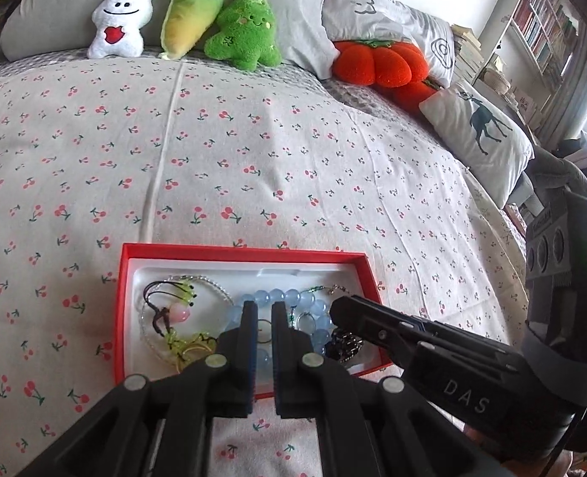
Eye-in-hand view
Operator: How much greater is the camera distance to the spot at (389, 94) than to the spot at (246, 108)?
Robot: 39.6 centimetres
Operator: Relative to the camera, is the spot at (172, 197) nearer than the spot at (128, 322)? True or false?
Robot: false
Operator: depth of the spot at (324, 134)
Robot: 35.4 centimetres
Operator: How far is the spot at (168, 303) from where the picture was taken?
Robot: 13.9 centimetres
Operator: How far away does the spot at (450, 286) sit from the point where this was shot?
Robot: 32.2 centimetres
